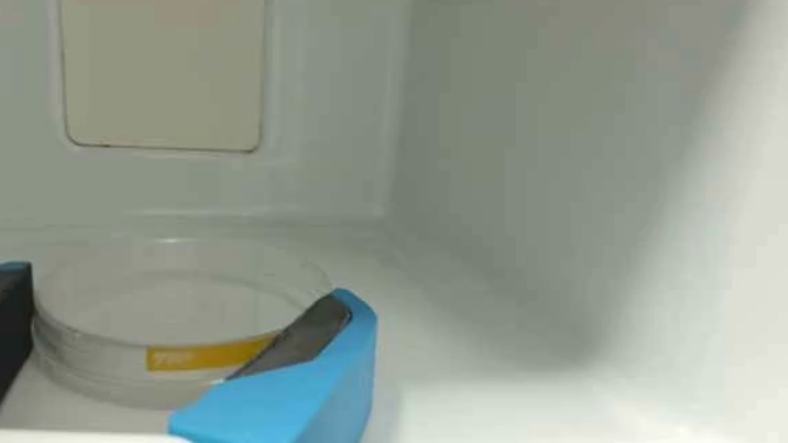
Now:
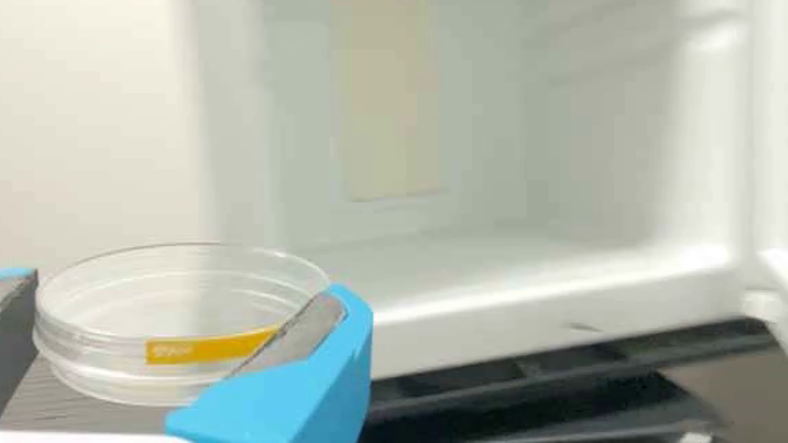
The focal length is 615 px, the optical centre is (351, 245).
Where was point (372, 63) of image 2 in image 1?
out of view
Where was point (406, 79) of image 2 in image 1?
out of view
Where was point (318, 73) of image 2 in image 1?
out of view
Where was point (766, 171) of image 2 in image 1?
out of view
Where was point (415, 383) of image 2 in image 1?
out of view
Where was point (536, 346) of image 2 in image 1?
out of view
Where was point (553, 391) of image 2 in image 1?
out of view
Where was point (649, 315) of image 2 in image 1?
out of view
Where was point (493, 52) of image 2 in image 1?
out of view
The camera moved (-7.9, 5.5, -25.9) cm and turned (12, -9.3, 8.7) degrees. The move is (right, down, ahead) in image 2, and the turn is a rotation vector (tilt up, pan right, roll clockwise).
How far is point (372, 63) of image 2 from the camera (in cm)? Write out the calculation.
Match in image 1: out of view, so can't triangulate
Depth by eye ≈ 58.8 cm
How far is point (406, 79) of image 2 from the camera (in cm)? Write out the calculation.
Match in image 1: out of view, so can't triangulate
Depth by eye ≈ 59.3 cm
